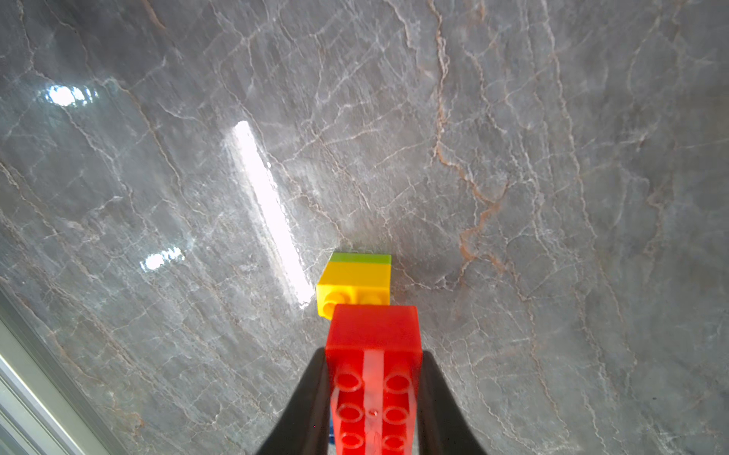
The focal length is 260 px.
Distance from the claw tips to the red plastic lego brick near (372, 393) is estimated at 8 millimetres.
